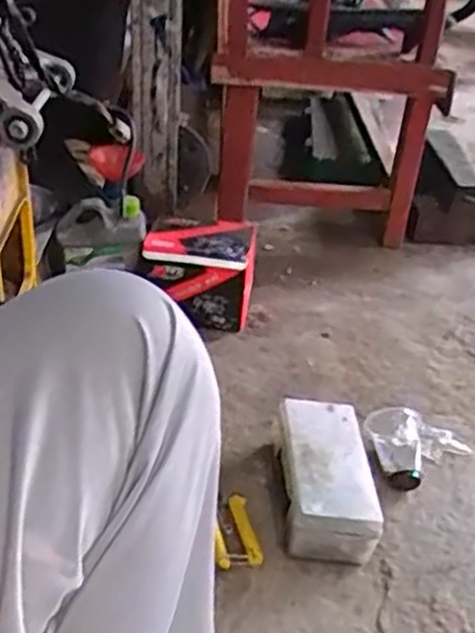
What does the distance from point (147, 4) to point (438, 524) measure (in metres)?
0.866

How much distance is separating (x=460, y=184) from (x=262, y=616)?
111.8 cm

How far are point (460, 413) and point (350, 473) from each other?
32.1cm

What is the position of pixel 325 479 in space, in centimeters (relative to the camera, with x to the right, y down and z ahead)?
(10.0, 18.5, 88.0)

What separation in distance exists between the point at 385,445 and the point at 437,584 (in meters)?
0.202

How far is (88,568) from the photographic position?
0.394 metres

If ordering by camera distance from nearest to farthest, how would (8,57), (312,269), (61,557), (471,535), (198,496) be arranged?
(61,557)
(198,496)
(8,57)
(471,535)
(312,269)

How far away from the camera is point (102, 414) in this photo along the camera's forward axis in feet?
1.291

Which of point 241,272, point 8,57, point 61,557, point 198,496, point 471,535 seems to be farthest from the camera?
point 241,272

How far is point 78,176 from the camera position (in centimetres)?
121.5

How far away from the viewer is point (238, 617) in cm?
79.8

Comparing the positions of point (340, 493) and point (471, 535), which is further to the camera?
point (471, 535)

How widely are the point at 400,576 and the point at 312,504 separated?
14.1 centimetres

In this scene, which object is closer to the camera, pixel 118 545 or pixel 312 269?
pixel 118 545

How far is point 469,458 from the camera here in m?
1.069

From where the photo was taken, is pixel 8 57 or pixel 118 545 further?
pixel 8 57

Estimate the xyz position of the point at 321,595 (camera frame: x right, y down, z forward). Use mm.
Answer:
(91, 302, 844)

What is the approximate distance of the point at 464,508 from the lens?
3.235ft

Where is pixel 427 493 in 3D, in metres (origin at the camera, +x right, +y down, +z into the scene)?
(0.242, 0.225, 0.994)

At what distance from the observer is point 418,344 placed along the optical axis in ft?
4.358

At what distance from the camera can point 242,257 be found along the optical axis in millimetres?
1162

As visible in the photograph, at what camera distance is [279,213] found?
5.208 ft

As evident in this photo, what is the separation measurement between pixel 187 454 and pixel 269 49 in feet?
3.800
